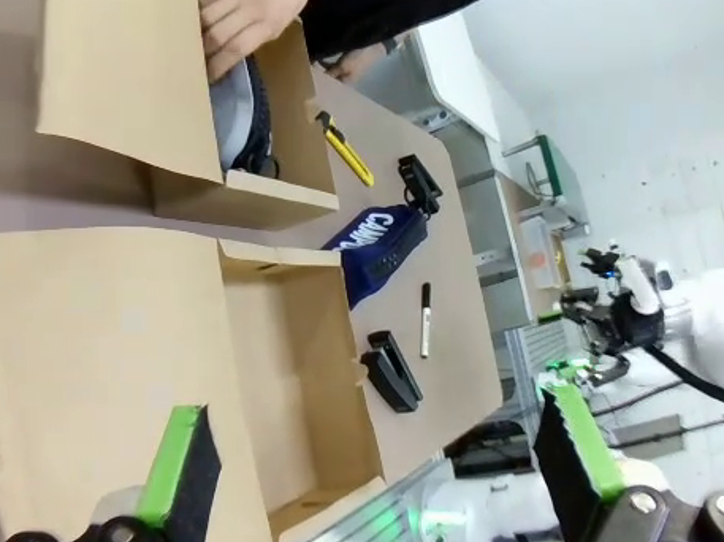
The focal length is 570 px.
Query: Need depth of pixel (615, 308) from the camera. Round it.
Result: 29 inches.
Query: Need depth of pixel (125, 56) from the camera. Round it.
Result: 14 inches.
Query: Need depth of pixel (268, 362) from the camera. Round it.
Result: 22 inches.
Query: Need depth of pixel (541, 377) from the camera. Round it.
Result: 84 inches.
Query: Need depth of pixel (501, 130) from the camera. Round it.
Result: 85 inches.
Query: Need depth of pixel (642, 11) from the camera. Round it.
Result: 105 inches.
